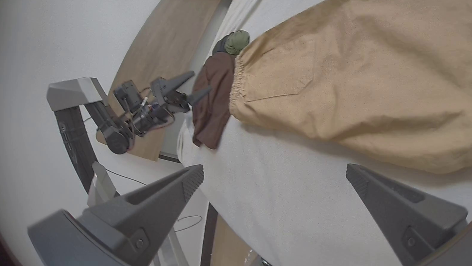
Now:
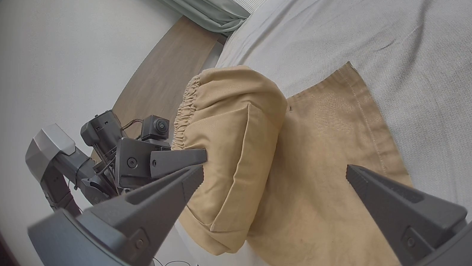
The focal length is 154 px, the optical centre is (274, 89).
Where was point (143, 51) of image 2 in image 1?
[151, 3]
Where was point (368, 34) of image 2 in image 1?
out of view
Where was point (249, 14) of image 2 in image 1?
out of view
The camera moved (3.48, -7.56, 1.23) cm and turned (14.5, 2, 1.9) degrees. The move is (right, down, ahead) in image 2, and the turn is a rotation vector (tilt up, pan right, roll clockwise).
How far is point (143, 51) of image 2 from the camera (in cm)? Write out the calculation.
Same point in image 1: (151, 3)
Lens distortion: too large to triangulate
Estimated depth ≈ 89.9 cm
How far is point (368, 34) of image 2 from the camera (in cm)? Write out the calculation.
Same point in image 1: out of view, so can't triangulate
Estimated depth ≈ 22.7 cm
